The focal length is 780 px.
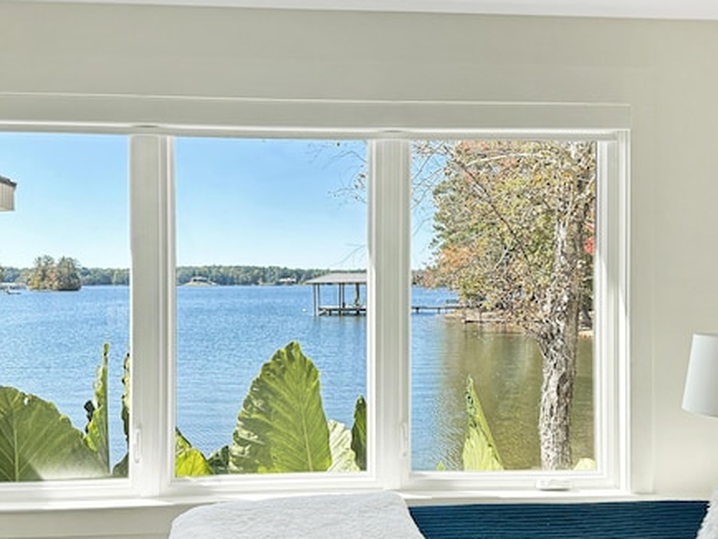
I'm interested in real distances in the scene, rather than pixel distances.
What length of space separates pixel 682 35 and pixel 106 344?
94.6 inches

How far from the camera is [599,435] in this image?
9.82 feet

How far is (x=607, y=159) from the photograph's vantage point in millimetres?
3004

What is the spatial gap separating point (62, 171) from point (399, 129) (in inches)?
48.7

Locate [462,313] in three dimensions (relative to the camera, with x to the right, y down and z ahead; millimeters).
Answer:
(390, 168, 2964)

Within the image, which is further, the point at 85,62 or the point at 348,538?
the point at 85,62

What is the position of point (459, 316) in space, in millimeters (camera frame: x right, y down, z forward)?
(377, 181, 2962)

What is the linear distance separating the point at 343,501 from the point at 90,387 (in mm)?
1234

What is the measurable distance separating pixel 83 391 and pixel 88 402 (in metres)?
0.05

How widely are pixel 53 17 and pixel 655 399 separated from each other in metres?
2.55

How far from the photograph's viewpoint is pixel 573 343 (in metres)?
3.01

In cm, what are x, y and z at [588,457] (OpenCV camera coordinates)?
(88, 72, 300)

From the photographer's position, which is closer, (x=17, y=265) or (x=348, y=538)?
(x=348, y=538)

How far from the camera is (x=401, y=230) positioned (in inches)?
115

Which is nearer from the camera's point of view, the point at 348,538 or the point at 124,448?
the point at 348,538

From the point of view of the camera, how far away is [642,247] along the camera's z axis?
115 inches

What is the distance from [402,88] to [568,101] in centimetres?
60

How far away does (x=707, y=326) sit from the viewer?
9.66 ft

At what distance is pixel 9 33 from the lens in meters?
2.66

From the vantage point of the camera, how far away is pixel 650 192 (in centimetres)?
293

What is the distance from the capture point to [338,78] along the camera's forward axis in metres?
2.80
